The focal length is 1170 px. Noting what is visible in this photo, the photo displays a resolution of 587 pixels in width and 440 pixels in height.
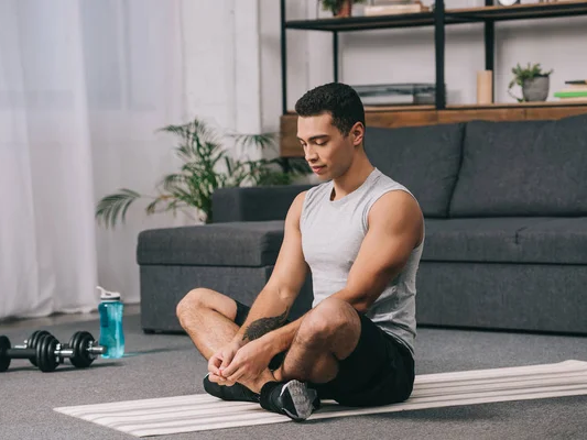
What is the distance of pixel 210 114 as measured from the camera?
6437mm

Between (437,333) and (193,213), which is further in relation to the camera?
(193,213)

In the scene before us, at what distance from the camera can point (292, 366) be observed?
2812 mm

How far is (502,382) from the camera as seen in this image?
10.9 feet

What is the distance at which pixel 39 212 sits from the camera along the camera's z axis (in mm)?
5487

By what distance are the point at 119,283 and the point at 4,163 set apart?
98 cm

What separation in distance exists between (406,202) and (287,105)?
149 inches

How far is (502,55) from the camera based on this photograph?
19.8 feet

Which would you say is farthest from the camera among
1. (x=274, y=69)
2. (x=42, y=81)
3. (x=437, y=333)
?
(x=274, y=69)

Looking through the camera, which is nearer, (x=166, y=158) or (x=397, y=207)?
(x=397, y=207)

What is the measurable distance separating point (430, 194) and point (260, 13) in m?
1.79

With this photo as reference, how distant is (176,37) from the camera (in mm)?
6362

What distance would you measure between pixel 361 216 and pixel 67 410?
0.94 m

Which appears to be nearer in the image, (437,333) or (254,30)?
(437,333)

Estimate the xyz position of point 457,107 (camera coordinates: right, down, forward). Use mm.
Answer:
(807, -555, 5743)

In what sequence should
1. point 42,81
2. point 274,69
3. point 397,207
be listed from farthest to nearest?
point 274,69, point 42,81, point 397,207

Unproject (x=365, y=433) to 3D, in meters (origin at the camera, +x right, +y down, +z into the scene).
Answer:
(0.17, 0.49, 2.70)

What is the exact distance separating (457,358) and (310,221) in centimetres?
104

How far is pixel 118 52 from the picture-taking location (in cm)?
593

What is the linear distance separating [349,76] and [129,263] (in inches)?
64.1

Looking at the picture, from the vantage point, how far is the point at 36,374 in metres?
3.74

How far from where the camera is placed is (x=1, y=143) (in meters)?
5.28

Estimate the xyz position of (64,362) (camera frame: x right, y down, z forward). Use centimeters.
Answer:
(-78, 49, 399)
